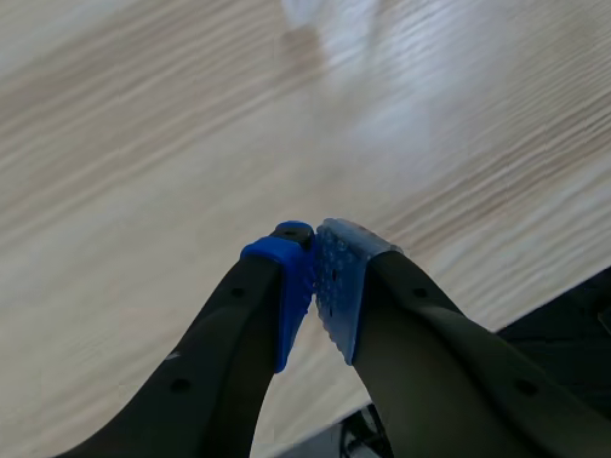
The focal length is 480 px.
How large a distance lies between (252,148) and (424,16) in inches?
3.62

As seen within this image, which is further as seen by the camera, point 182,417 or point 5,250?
point 5,250

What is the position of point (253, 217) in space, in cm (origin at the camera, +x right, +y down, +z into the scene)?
(-2.1, -0.5, 19.1)

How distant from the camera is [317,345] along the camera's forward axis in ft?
0.585

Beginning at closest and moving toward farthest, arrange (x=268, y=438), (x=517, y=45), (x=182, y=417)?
(x=182, y=417) → (x=268, y=438) → (x=517, y=45)

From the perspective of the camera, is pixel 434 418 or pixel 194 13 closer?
pixel 434 418

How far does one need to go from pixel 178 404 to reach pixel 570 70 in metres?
0.197

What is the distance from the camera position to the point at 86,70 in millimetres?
212

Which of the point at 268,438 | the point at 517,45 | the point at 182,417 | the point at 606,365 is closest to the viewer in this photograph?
the point at 182,417

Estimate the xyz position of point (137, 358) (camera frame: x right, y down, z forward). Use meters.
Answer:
(-0.066, 0.051, 0.183)

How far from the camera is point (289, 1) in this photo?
8.25 inches

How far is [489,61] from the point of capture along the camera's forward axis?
0.196 metres

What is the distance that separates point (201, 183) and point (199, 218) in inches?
0.59

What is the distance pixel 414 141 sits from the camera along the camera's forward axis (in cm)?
19.2

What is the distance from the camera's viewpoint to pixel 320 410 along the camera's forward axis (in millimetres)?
174

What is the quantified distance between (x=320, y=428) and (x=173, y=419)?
0.124m

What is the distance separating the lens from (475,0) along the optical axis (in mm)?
201

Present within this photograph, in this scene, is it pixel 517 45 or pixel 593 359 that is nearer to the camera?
pixel 517 45

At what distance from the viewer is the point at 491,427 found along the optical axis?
2.59 inches

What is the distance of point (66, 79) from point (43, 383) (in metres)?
0.134

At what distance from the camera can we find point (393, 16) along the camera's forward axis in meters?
0.203

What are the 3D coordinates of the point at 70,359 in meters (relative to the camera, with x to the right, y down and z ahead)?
(-0.094, 0.052, 0.186)

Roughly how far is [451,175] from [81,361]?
16.3cm
